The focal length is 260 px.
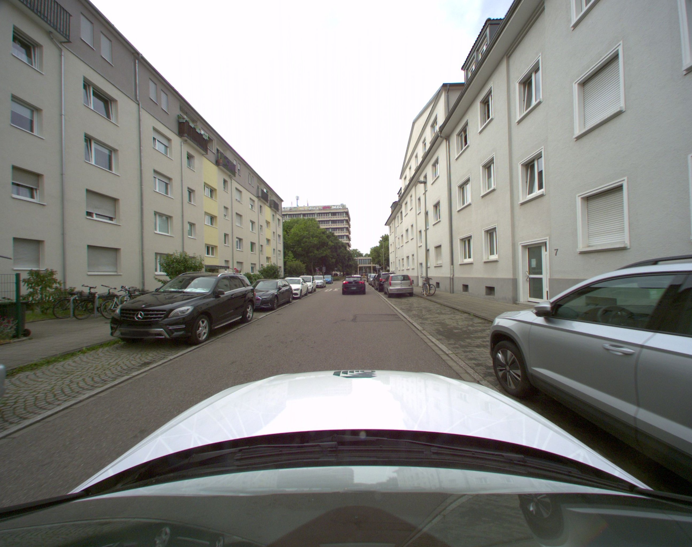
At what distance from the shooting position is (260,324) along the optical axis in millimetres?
8740

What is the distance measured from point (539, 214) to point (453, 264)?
7353mm

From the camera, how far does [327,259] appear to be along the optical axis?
6591 centimetres

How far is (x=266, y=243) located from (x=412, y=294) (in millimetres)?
29227

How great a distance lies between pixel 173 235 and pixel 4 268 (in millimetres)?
9481

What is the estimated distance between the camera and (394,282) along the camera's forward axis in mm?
16233

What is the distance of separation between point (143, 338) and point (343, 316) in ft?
18.9

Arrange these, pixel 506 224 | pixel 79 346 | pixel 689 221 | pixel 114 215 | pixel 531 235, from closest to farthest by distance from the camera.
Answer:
pixel 689 221 → pixel 79 346 → pixel 531 235 → pixel 506 224 → pixel 114 215

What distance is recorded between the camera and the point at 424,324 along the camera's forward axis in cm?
761

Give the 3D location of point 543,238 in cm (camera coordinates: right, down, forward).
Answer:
(645, -111, 866)

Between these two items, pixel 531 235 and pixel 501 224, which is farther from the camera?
pixel 501 224

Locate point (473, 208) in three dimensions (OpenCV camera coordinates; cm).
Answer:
(636, -322, 1341)

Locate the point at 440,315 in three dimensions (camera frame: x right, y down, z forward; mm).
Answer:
(3152, 1513, 9129)

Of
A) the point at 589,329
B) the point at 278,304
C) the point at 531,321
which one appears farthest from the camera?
the point at 278,304

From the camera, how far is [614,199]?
6321 mm

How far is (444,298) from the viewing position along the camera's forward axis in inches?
534

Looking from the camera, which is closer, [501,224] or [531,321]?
[531,321]

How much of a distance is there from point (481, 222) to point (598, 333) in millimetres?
11912

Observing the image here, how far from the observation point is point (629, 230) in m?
5.87

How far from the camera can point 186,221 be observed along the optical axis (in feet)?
66.7

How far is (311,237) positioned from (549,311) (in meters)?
61.4

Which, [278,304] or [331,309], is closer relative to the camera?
[331,309]

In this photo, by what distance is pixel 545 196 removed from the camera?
28.1 feet
